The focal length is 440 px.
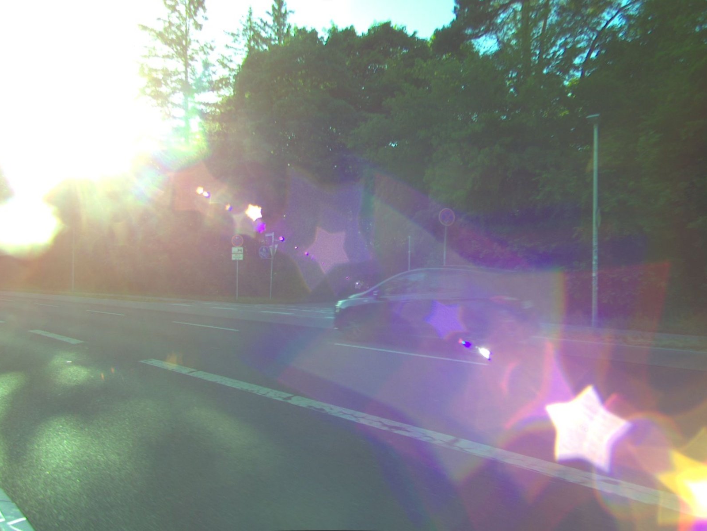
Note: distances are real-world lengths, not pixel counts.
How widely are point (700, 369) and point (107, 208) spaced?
34499mm

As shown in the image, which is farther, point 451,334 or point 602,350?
point 451,334

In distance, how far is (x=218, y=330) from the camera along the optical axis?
10.8 m

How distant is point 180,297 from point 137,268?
4429 millimetres

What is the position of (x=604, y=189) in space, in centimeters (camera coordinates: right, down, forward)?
(765, -227, 1395)

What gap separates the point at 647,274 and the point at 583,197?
110 inches

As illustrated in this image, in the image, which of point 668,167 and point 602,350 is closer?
point 602,350

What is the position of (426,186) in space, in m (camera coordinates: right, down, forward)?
(3.23, -3.45, 19.98)

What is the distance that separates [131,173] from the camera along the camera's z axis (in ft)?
107

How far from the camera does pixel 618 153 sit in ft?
47.3

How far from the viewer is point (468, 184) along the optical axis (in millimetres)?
17188

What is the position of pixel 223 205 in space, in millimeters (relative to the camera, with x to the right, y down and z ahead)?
(-9019, -4034, 29910)

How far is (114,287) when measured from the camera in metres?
33.0

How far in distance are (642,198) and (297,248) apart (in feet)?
62.2

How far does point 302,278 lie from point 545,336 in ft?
62.6

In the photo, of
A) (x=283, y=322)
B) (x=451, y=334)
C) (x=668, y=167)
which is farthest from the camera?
(x=668, y=167)

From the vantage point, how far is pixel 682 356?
24.6ft

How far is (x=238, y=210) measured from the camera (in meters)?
24.1

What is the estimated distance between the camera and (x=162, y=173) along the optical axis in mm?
36215

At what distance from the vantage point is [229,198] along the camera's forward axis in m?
25.6

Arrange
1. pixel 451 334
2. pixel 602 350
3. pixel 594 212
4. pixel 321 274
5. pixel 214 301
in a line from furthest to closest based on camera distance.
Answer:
pixel 321 274 → pixel 214 301 → pixel 594 212 → pixel 451 334 → pixel 602 350

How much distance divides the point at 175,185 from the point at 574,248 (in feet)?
80.1

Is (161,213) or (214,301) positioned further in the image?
(161,213)
